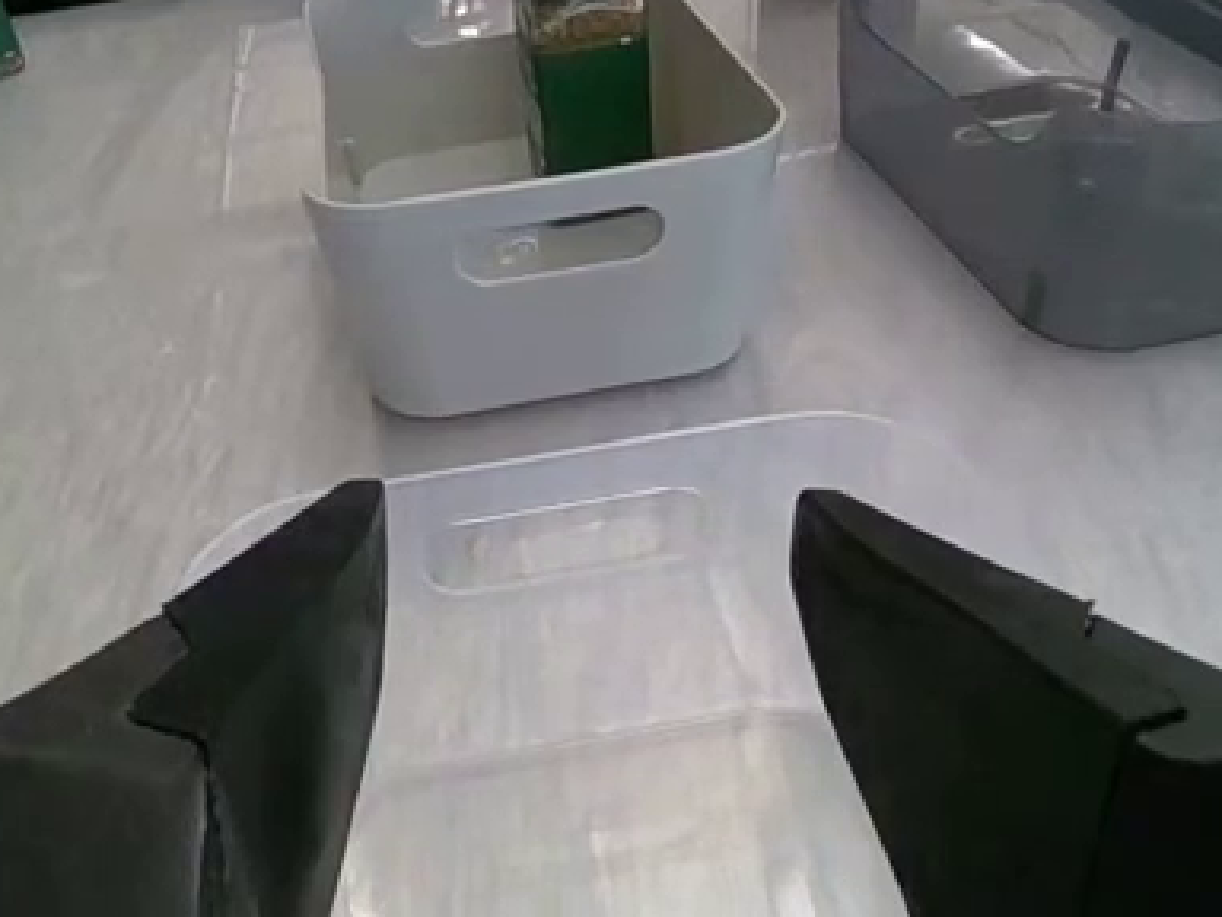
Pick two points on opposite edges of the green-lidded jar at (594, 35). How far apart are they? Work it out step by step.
True size ≈ 4.6 cm
Endpoints: (519, 44), (649, 30)
Apparent size = sqrt((649 - 519)^2 + (44 - 30)^2) = 131 px
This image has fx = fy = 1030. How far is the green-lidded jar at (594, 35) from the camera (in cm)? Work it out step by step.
Distance = focal length * true size / apparent size = 1030 * 4.6 / 131 = 36.2 cm
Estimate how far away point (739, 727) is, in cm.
23.8
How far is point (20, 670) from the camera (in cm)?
27.0
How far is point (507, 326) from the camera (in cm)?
30.4
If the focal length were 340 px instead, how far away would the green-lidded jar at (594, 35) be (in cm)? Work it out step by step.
Distance = focal length * true size / apparent size = 340 * 4.6 / 131 = 11.9 cm
